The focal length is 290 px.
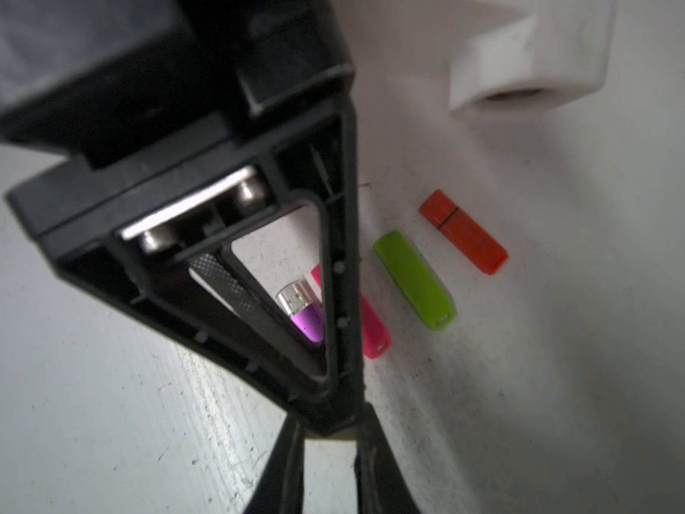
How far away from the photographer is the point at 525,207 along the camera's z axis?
18.7 centimetres

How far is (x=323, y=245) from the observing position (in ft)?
0.202

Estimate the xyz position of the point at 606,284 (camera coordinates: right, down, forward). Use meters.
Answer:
(0.155, 0.015, 0.177)

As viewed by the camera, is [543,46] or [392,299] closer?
[543,46]

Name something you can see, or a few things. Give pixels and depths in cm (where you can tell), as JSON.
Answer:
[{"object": "purple USB drive", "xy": [308, 318]}, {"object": "pink USB drive", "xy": [376, 330], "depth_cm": 16.0}, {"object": "tabletop", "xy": [545, 401], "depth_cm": 16.3}]

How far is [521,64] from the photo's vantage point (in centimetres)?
7.7

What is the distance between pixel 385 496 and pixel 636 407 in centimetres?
18.3

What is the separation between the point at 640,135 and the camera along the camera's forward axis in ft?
0.655

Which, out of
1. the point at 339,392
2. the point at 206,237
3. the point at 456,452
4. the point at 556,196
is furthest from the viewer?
the point at 556,196

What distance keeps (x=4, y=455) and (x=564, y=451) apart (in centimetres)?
30.4

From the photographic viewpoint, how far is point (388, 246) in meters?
0.172

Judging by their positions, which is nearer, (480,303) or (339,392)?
(339,392)

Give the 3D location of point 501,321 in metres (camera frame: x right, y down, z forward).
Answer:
(0.092, 0.034, 0.172)

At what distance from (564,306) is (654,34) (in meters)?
0.207

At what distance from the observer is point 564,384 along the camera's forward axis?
6.49 inches

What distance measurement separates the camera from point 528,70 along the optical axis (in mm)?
77

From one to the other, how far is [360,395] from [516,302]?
0.441ft

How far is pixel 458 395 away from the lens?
0.533ft
